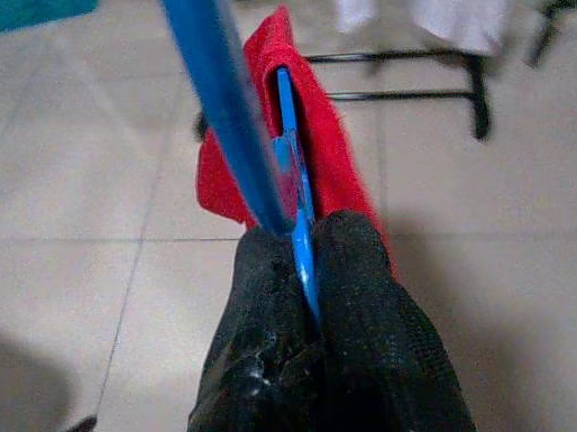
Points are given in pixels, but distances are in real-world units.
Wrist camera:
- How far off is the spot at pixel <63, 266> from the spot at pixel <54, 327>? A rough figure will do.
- Approximately 131mm
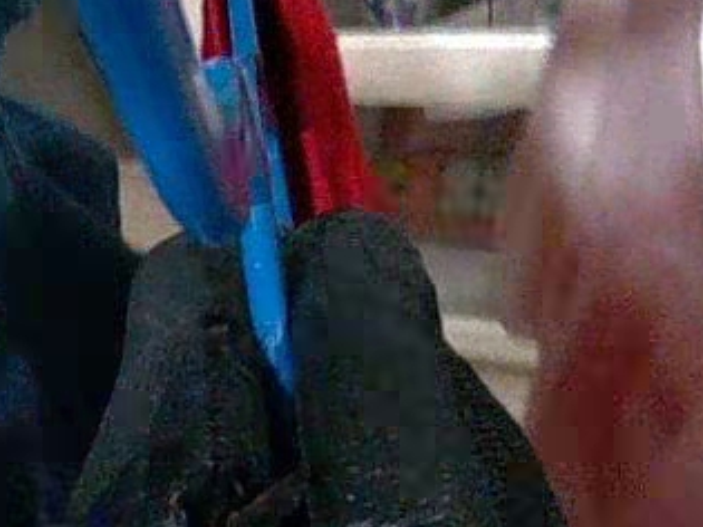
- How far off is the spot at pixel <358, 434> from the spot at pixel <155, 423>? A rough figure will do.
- Approximately 14mm
